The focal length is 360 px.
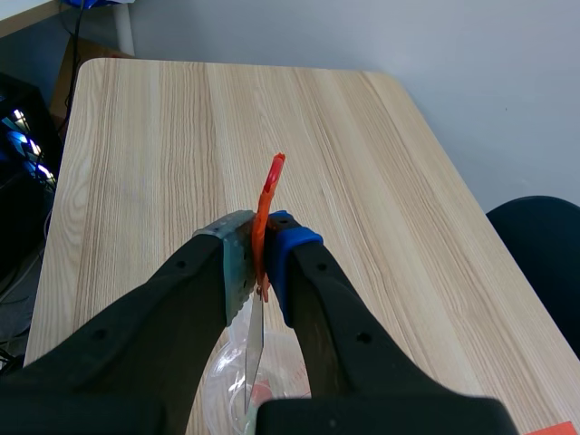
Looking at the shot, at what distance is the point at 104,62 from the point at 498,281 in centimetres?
69.5

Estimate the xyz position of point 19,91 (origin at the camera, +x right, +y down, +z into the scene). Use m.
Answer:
(-0.654, -0.293, 0.829)

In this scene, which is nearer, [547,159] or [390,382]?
[390,382]

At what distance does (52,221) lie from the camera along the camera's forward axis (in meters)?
0.40

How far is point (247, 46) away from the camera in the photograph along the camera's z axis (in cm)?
78.7

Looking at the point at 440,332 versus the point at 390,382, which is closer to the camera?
the point at 390,382

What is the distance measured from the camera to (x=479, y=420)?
43 millimetres

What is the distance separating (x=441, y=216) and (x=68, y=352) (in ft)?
1.76

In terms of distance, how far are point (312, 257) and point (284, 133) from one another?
491 mm

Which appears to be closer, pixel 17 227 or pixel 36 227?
pixel 17 227

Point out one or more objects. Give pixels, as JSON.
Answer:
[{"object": "strip", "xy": [253, 340]}]

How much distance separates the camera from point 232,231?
0.354 feet

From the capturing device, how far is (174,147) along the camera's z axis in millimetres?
504

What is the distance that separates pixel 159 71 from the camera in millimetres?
598

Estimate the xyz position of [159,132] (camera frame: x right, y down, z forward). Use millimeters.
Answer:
(-197, -121, 514)

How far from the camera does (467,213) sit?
0.54m

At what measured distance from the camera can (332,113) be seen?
62.1cm

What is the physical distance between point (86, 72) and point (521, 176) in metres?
0.87
